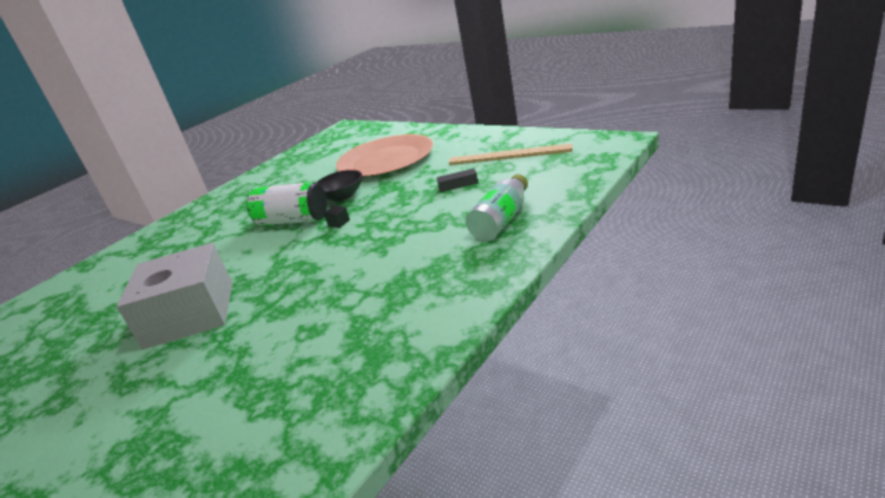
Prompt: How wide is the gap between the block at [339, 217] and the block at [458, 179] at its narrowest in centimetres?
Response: 15.9 centimeters.

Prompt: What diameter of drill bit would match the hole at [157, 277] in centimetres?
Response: 3.7 centimeters.

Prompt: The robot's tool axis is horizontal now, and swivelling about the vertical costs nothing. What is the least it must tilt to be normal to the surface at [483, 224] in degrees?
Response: 0 deg.

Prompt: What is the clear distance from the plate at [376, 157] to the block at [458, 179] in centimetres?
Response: 10.6 centimeters.

